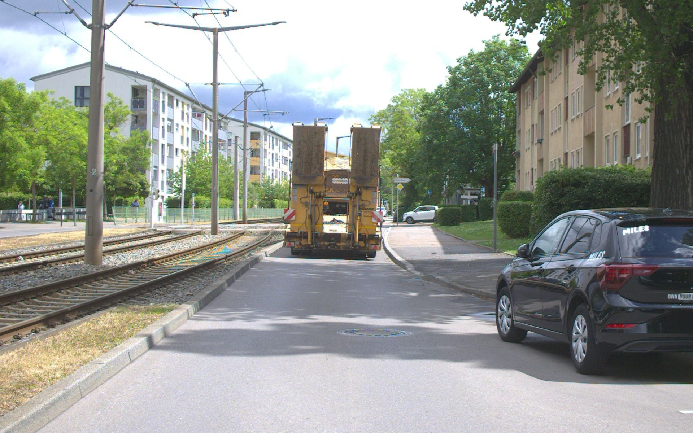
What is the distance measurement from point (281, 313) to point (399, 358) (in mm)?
4908

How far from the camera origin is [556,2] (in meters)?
20.9

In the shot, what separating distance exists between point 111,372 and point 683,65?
1590cm

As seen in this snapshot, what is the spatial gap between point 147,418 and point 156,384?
1556 millimetres

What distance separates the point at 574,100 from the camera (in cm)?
6174

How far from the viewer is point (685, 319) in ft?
33.2

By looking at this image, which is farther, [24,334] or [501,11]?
[501,11]

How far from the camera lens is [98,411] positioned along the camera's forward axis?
875cm

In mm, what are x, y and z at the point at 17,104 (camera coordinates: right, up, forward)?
(-16390, 5357, 61994)

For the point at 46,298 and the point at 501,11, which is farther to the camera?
the point at 501,11

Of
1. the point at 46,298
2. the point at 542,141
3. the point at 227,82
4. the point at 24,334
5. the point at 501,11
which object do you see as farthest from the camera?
the point at 542,141

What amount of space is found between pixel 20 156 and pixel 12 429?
5938cm

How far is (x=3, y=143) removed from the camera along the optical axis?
60.6 metres

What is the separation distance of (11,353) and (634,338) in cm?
549

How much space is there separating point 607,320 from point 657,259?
2.20 ft

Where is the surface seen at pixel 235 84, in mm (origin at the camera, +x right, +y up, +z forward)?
(-5143, 6038, 58776)

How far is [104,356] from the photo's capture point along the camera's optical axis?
1117 cm

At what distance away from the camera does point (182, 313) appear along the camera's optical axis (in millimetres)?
15202

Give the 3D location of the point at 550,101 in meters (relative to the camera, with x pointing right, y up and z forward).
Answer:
(12.00, 6.36, 71.74)

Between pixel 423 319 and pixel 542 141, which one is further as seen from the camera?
pixel 542 141

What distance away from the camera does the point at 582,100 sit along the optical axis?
58.7 metres

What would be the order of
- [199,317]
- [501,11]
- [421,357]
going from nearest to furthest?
[421,357] < [199,317] < [501,11]

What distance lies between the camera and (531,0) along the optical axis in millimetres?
22426
